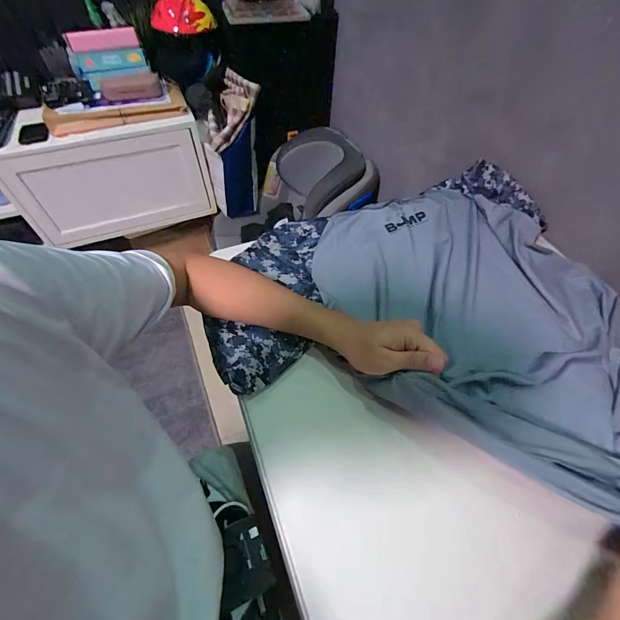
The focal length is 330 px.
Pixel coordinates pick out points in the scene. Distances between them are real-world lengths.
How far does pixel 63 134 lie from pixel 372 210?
0.941 m

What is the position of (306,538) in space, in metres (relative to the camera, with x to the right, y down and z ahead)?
(-0.004, 0.238, 0.340)

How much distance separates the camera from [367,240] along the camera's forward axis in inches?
22.44

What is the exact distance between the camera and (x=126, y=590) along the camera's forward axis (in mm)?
260

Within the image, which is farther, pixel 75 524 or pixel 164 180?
pixel 164 180

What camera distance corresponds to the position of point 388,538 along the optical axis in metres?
0.344

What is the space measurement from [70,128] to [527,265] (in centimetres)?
120.8

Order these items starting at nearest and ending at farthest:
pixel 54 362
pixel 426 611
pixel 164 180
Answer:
1. pixel 54 362
2. pixel 426 611
3. pixel 164 180

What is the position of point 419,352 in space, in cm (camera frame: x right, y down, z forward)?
(11.3, 4.4, 33.8)

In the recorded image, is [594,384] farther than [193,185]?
No

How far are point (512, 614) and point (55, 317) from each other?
1.562 feet

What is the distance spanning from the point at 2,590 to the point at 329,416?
307 millimetres

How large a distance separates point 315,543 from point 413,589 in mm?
102

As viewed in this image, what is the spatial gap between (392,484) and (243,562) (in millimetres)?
202

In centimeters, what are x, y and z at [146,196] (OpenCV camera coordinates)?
(-57.5, -40.0, 114.8)

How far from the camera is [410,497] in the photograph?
1.197ft

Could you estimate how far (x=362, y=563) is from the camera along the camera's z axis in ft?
1.089

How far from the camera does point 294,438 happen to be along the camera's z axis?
40.1cm

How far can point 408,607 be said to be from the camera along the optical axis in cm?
30.8

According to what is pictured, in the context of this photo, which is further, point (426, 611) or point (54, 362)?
point (426, 611)

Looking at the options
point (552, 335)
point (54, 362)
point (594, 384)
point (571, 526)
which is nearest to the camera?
point (54, 362)

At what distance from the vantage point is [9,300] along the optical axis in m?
0.228

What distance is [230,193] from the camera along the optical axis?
3.962 feet
